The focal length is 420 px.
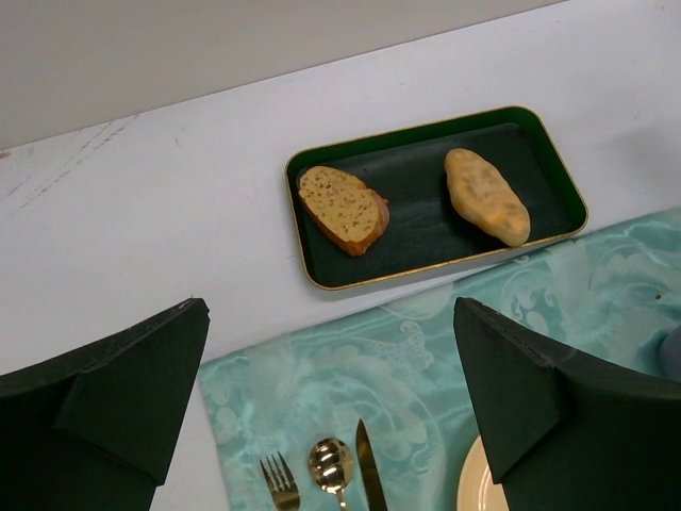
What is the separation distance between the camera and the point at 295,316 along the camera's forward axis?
0.442 m

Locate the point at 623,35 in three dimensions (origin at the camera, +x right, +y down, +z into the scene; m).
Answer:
(0.388, -0.314, 0.573)

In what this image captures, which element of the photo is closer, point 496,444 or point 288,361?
point 496,444

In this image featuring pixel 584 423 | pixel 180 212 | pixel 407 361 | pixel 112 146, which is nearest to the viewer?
pixel 584 423

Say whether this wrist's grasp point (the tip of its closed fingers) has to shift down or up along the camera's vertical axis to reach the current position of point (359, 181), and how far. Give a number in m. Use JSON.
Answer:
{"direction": "up", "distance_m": 0.107}

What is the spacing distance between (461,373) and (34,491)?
1.248 feet

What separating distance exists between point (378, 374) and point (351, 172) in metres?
0.241

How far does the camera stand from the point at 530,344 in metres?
0.095

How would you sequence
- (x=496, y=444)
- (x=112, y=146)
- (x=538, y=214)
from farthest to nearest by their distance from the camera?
(x=112, y=146) → (x=538, y=214) → (x=496, y=444)

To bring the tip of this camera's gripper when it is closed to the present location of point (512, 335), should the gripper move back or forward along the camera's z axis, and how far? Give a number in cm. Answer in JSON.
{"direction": "back", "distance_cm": 4.8}

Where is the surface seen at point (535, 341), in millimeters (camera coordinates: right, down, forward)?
(45, 19, 98)

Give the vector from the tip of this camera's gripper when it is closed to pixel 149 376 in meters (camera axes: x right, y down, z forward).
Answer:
(-0.046, 0.014, -0.039)

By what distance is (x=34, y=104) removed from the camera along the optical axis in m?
0.517

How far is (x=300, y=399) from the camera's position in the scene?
15.98 inches

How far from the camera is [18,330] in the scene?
45.6cm

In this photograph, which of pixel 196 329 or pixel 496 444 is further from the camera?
pixel 196 329

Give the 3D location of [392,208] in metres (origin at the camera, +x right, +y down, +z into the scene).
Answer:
(0.056, -0.062, 0.485)

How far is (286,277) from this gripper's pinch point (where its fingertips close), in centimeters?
31.7

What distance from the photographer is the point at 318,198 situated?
1.548 feet

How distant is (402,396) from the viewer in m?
0.401

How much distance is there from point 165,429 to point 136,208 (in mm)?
456

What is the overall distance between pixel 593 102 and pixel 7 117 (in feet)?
2.448

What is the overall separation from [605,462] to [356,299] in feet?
1.261

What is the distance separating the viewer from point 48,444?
74 millimetres

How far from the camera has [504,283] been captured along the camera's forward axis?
0.435 metres

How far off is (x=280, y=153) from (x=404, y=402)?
0.332 meters

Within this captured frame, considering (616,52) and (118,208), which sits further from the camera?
(616,52)
